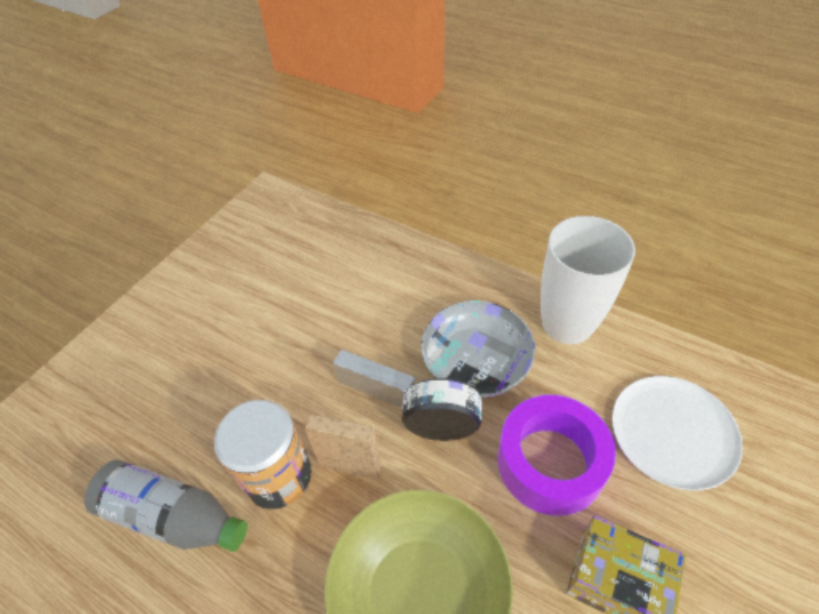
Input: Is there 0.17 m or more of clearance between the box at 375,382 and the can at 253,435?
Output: no
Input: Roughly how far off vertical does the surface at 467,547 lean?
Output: about 47 deg
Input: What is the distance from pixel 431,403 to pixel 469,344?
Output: about 0.15 m
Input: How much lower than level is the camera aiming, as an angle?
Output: about 52 deg
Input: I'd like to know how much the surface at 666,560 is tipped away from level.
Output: about 0 deg
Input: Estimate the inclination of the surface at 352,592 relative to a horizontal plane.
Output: about 44 deg
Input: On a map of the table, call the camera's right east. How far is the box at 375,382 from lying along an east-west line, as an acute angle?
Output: about 25 deg
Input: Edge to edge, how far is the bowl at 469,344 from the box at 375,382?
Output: about 0.02 m
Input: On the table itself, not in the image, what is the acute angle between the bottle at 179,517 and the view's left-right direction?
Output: about 19 deg
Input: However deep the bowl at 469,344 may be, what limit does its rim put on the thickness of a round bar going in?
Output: about 0.13 m
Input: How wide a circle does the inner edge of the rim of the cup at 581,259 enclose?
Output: about 0.09 m
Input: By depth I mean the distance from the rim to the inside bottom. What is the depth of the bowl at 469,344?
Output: about 0.03 m
